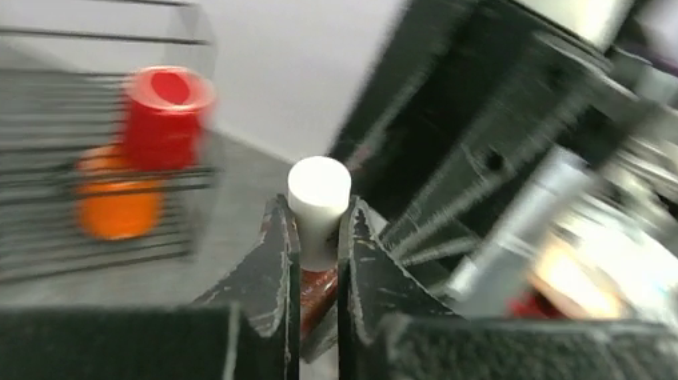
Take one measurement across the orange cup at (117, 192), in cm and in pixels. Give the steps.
Physical size ≈ 9.5 cm
Endpoints: (78, 192), (162, 192)
Size in the image = 162 - 78 = 84 px
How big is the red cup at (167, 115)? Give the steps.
Physical size ≈ 10.6 cm
Endpoints: (164, 170), (171, 67)
Size in the image = sqrt((171 - 164)^2 + (170 - 67)^2) = 103 px
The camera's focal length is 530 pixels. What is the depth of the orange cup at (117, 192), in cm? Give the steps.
Depth = focal length * physical size / size in the image = 530 * 9.5 / 84 = 59.9 cm
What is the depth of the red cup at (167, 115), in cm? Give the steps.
Depth = focal length * physical size / size in the image = 530 * 10.6 / 103 = 54.5 cm
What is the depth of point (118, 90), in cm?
82.9
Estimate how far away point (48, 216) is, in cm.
62.1
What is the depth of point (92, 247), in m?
0.613
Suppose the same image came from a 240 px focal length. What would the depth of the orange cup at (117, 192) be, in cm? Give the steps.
Depth = focal length * physical size / size in the image = 240 * 9.5 / 84 = 27.1 cm
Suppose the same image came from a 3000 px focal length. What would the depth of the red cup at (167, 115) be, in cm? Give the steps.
Depth = focal length * physical size / size in the image = 3000 * 10.6 / 103 = 308.7 cm
